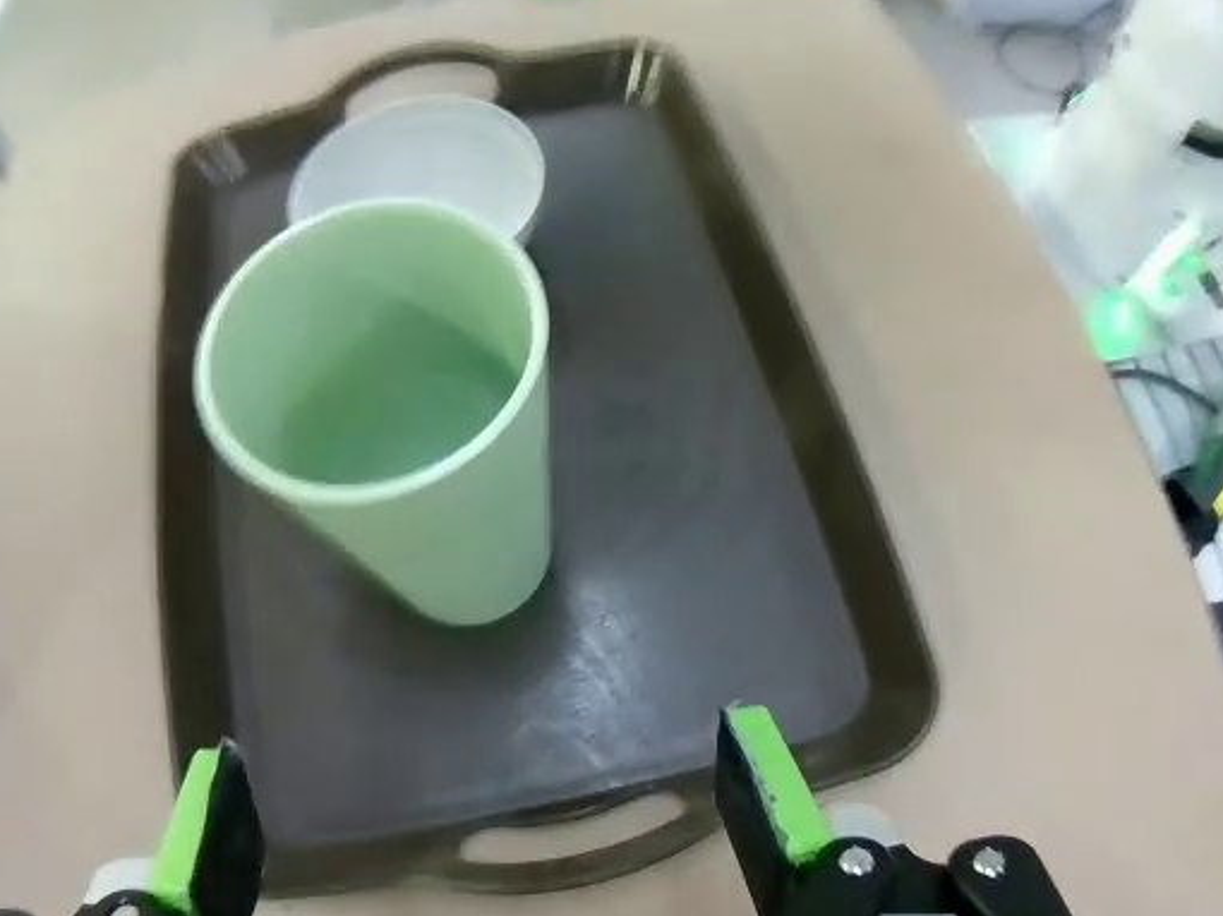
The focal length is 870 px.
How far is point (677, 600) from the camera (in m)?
0.338
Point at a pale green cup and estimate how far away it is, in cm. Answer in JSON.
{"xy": [370, 387], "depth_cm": 28.9}
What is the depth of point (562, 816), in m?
0.303
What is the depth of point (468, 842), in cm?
30.4
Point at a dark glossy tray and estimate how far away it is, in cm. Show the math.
Position in the image: (727, 569)
Edges: (163, 602), (809, 344)
Apparent size = √((809 − 163)² + (602 − 344)²) = 696 px
True size ≈ 29.1 cm
Depth = focal length × true size / apparent size = 870 × 29.1 / 696 = 36.4 cm
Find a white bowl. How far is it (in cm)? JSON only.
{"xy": [461, 154], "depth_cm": 40.7}
